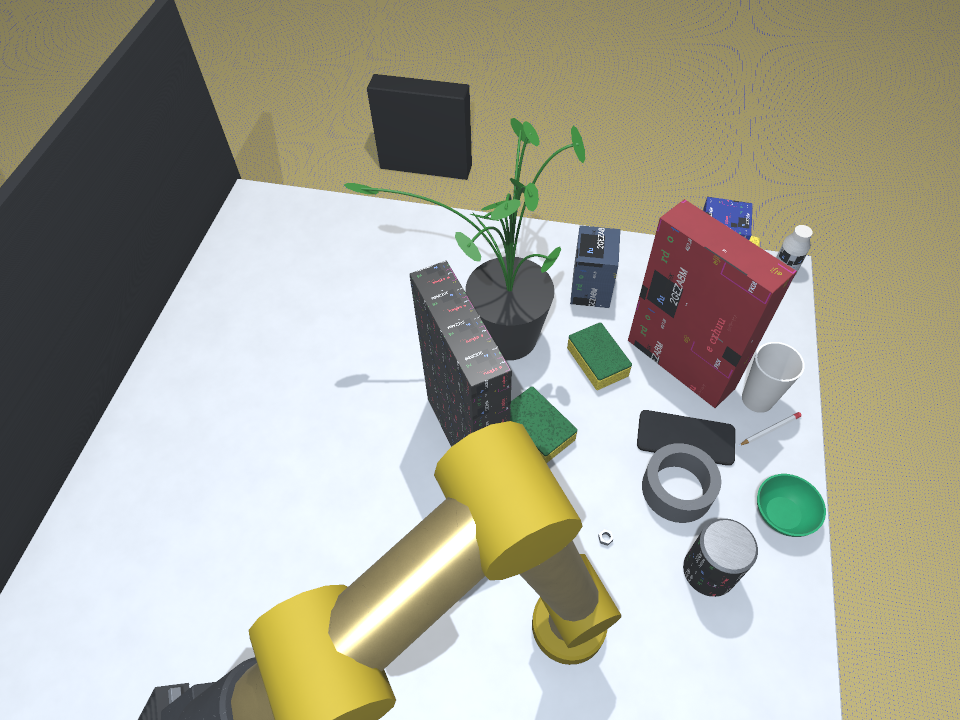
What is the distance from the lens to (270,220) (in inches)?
56.47

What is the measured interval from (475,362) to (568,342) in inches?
16.15

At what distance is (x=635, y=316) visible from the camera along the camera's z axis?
1.195m

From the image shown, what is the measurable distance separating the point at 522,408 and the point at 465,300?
0.295m

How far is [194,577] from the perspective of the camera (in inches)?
40.74

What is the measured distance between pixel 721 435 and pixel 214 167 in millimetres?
1060

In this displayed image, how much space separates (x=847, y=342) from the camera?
7.284 ft

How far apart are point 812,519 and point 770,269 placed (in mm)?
379

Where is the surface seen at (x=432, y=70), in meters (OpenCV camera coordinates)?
(-0.200, -1.217, 3.035)

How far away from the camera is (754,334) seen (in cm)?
101.8

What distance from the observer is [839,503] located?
192.7 centimetres

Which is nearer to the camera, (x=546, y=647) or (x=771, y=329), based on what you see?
(x=546, y=647)

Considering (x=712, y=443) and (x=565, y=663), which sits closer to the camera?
(x=565, y=663)

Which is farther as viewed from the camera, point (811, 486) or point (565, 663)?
point (811, 486)

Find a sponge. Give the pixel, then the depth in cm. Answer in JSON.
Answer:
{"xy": [542, 423], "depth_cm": 112.7}

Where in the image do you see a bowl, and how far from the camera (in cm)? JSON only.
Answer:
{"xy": [791, 505], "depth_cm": 107.7}

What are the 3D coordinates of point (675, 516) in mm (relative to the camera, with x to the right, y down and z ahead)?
(285, 228, 1053)

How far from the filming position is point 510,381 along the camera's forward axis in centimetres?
86.4

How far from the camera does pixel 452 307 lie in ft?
2.950
